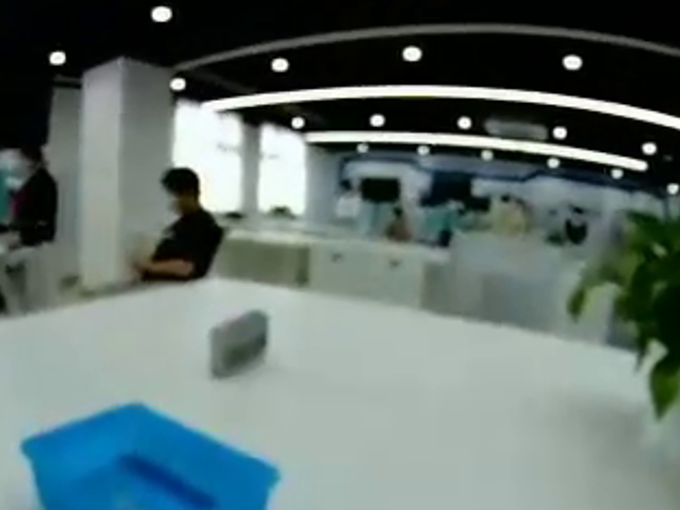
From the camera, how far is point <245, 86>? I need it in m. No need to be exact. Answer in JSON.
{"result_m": 5.1}
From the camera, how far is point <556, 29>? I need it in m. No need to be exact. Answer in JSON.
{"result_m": 3.2}
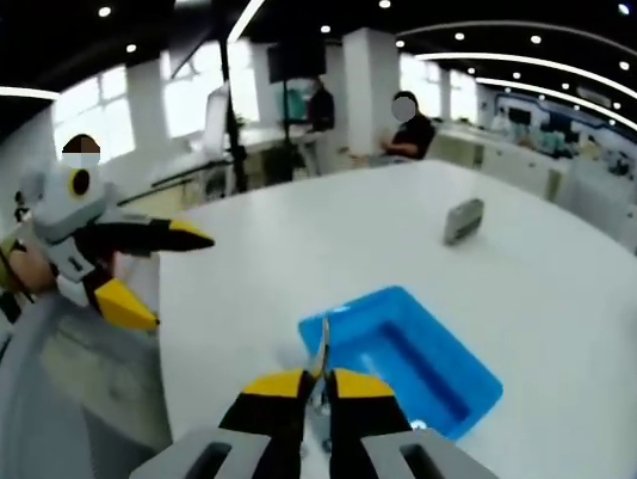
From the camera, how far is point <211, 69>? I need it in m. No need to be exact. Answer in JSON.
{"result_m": 3.0}
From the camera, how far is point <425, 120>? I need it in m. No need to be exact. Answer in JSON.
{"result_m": 1.8}
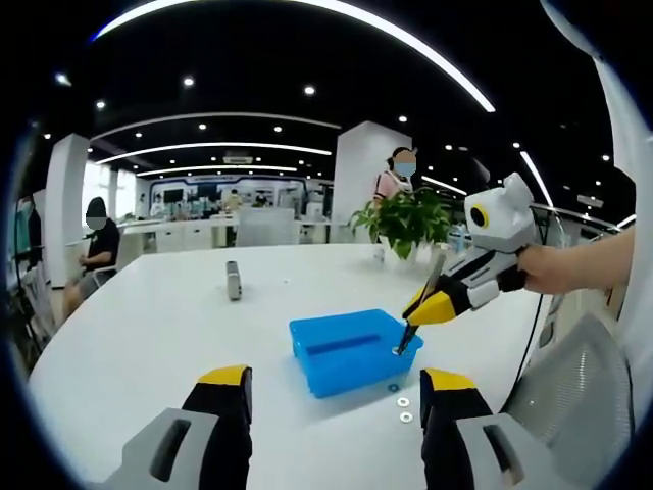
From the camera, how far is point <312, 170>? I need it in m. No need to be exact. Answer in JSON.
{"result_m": 5.0}
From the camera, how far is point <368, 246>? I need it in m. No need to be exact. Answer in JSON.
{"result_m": 1.3}
